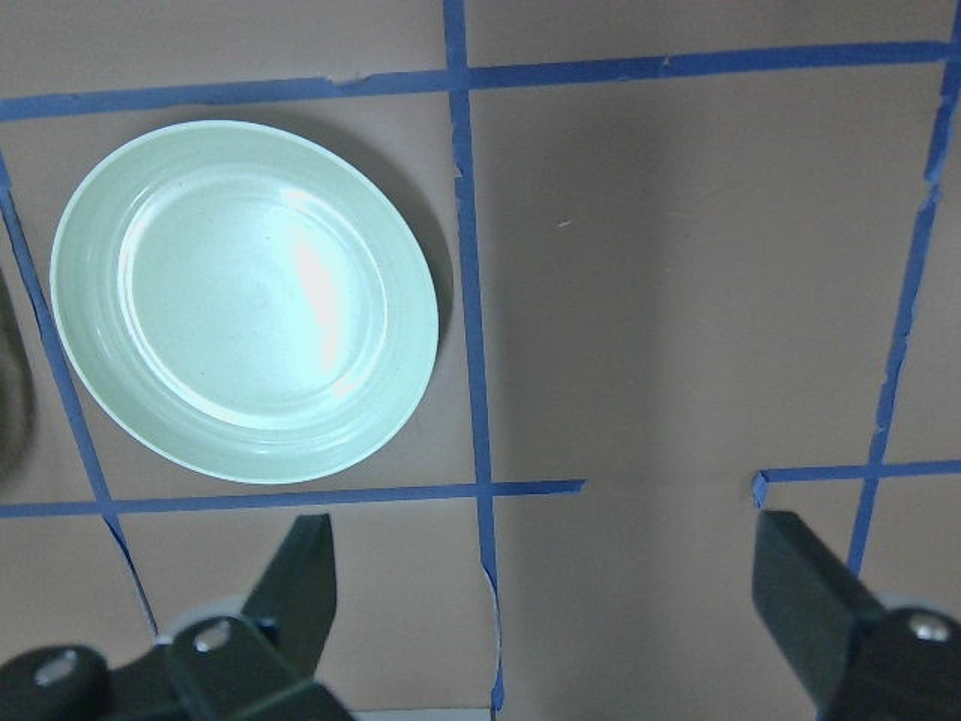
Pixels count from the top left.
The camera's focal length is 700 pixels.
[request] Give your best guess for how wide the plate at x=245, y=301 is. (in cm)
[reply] 19.6 cm
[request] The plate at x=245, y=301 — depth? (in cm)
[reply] 37.7 cm
